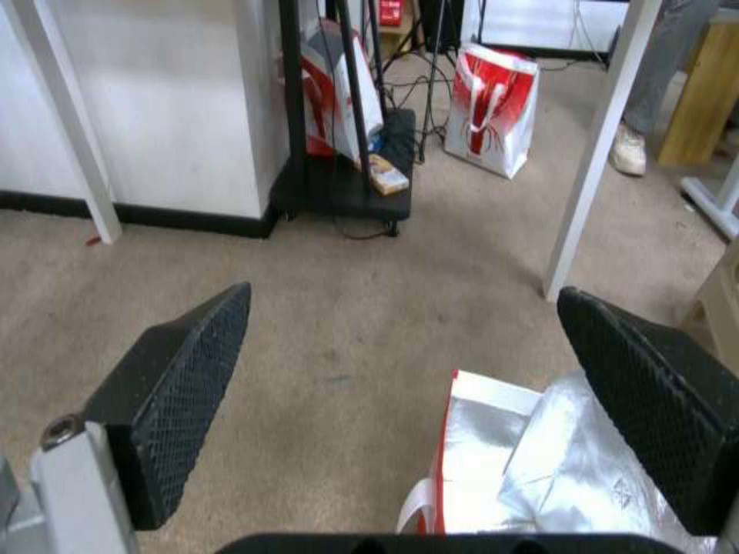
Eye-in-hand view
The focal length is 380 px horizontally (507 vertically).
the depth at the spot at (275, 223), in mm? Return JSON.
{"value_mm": 1128}

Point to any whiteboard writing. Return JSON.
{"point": null}

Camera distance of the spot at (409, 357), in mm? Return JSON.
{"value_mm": 824}

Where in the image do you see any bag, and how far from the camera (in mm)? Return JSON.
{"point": [531, 462], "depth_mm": 404}

